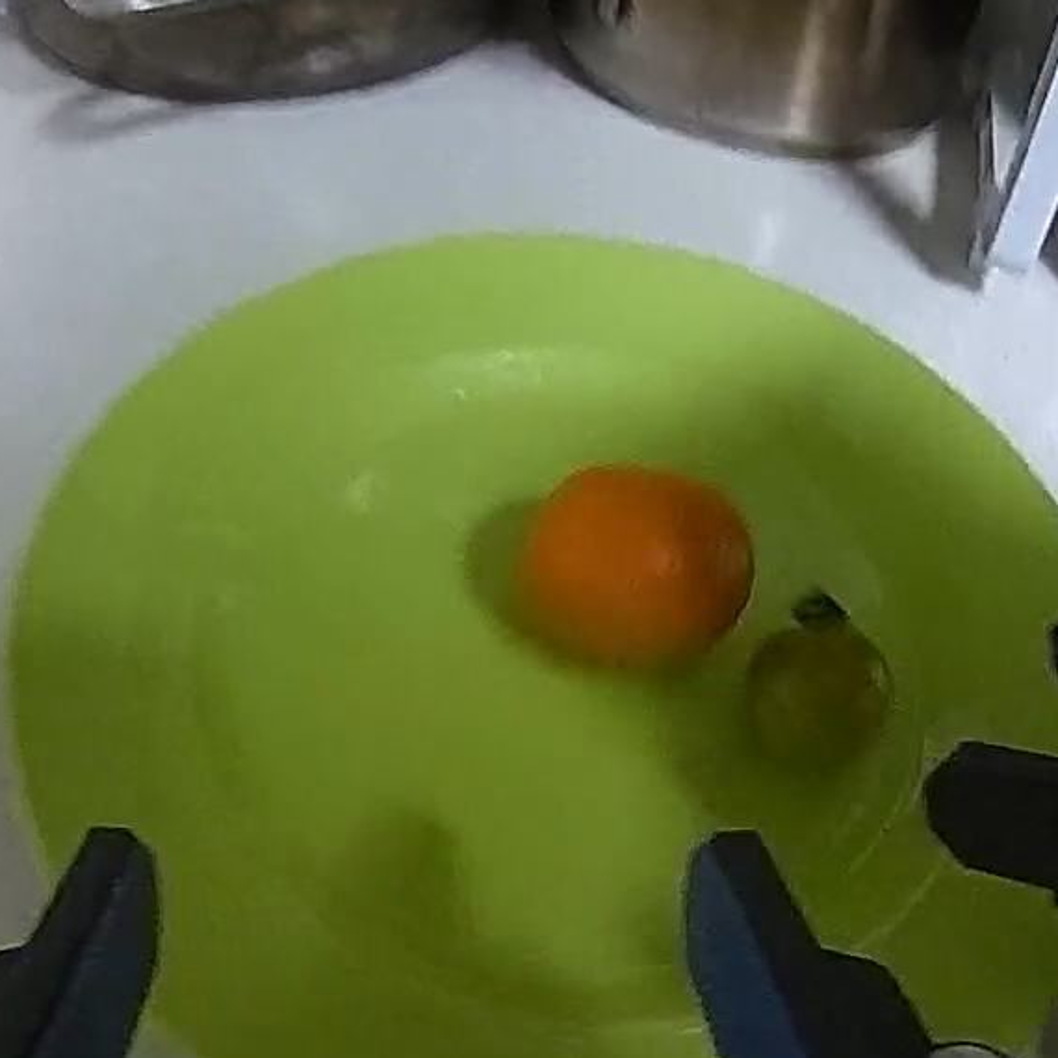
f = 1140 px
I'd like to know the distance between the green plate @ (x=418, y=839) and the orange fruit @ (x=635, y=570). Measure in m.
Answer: about 0.06 metres
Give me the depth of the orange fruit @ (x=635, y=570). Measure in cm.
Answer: about 20 centimetres
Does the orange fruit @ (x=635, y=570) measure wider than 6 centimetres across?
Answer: no
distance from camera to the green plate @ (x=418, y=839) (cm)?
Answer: about 20 centimetres
